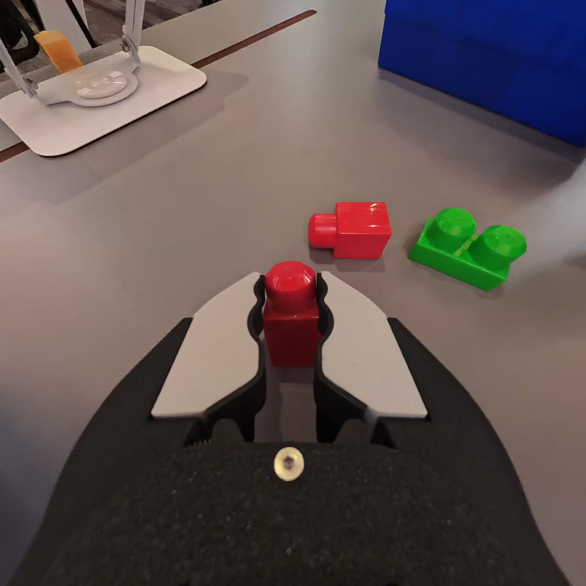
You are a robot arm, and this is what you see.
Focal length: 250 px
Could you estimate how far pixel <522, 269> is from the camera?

195 mm.

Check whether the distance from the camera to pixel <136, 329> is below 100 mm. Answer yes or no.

No.

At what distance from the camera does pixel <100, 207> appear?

230 mm.

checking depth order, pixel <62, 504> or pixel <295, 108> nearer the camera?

Pixel <62, 504>.

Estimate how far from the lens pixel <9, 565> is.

122 mm.

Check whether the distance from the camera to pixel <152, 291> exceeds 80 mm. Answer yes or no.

Yes.

